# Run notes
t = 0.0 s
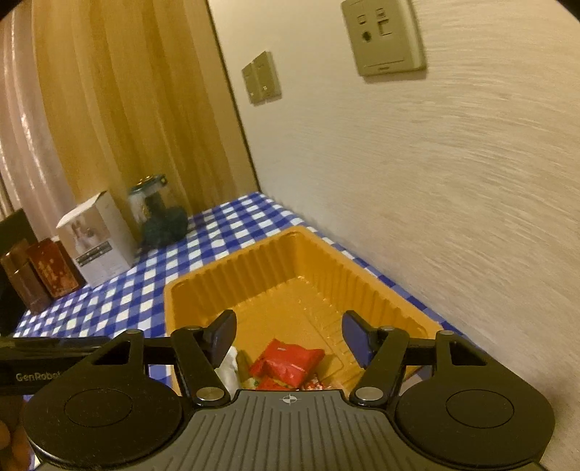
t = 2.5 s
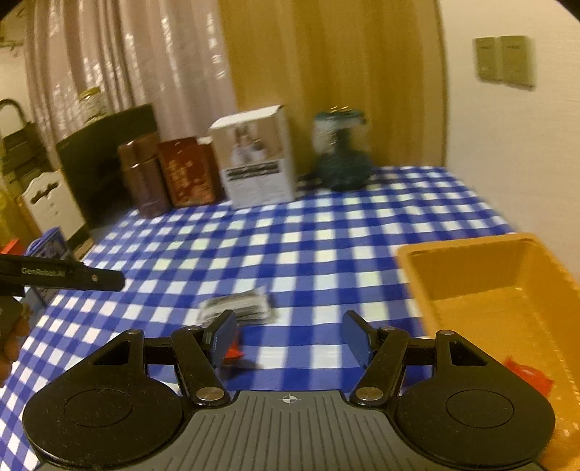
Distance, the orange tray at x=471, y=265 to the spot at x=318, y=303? 18.8 centimetres
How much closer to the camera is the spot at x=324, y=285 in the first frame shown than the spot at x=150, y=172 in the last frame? 20.7 centimetres
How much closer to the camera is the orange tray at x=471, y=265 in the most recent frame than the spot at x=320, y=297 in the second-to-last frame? 8.6 centimetres
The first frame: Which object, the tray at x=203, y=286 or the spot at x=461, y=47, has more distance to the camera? The tray at x=203, y=286
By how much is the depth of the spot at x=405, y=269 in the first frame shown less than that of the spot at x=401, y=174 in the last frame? 27.9 centimetres
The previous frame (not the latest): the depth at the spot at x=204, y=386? 5.9 centimetres
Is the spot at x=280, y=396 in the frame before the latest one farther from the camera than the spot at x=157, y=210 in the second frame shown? No
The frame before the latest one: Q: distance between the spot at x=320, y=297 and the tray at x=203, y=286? 15.6 centimetres
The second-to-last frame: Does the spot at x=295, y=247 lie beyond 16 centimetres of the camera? Yes
